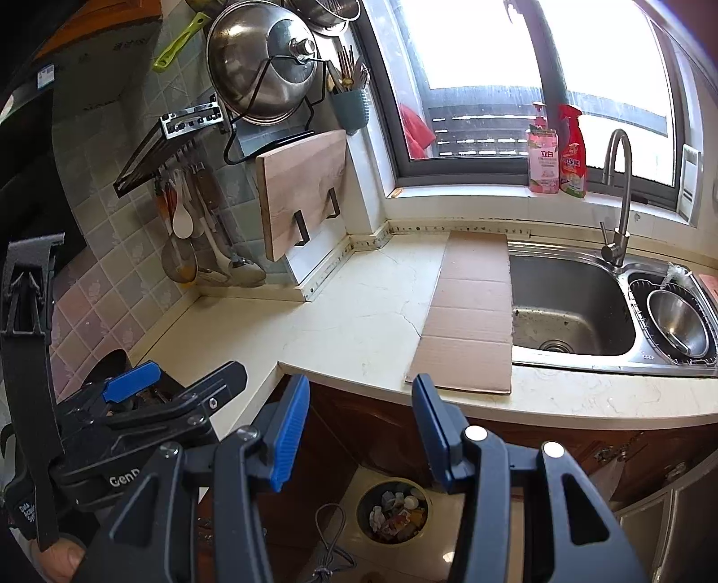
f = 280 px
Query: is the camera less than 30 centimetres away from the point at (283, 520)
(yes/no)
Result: no
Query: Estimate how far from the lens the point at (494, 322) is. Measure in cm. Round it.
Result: around 45 centimetres
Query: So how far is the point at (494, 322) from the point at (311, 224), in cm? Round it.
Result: around 45 centimetres
